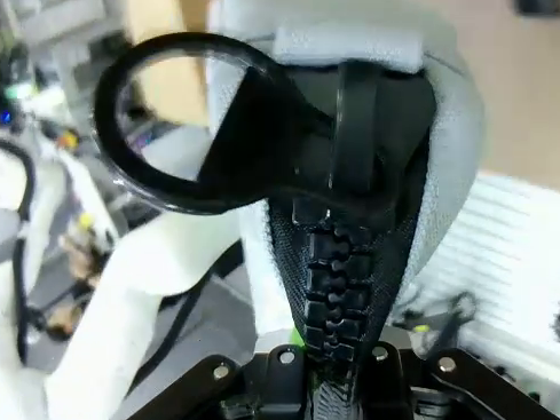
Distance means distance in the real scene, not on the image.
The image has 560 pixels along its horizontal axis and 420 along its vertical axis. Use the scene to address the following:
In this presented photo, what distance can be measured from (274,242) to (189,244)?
1.723 feet

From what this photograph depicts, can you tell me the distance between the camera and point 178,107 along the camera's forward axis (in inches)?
21.87

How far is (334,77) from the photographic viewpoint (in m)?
0.091

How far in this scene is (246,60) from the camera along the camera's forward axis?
0.301 feet

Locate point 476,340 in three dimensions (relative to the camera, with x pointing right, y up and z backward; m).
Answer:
(0.379, -0.257, -0.721)

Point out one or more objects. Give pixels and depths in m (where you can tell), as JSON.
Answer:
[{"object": "grey case", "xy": [448, 115], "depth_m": 0.093}, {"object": "black pull ring", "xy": [126, 166]}, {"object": "zip", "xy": [339, 262], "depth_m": 0.095}]

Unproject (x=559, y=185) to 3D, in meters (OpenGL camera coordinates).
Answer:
(0.259, 0.022, -0.327)

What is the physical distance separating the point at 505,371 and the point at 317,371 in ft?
2.566

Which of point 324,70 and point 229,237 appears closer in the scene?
point 324,70

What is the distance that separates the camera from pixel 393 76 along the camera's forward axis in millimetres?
91

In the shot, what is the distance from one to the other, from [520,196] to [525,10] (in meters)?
0.338

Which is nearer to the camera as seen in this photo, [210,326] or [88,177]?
[88,177]

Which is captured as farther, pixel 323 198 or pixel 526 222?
pixel 526 222

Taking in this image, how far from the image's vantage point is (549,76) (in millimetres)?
282

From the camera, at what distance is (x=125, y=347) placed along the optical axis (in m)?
0.565

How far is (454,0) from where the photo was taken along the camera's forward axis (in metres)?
0.306

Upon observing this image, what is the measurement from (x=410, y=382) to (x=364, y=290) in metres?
0.033

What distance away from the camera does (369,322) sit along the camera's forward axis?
104 millimetres
